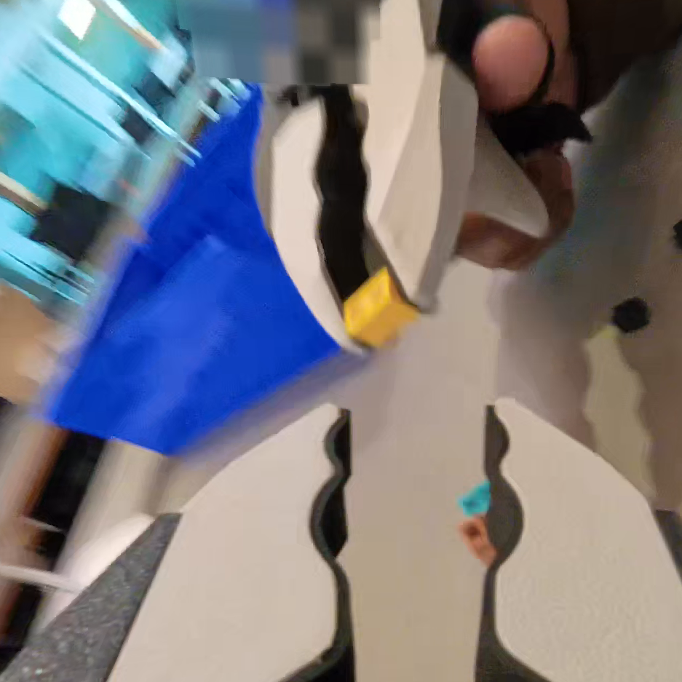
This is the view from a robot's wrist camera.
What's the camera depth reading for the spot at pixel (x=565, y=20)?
approx. 0.229 m
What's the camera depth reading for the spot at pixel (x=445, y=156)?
approx. 0.140 m
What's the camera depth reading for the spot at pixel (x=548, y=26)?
approx. 0.217 m
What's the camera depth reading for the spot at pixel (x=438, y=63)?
approx. 0.146 m
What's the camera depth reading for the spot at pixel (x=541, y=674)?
approx. 0.059 m
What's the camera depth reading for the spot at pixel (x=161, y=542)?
approx. 0.088 m
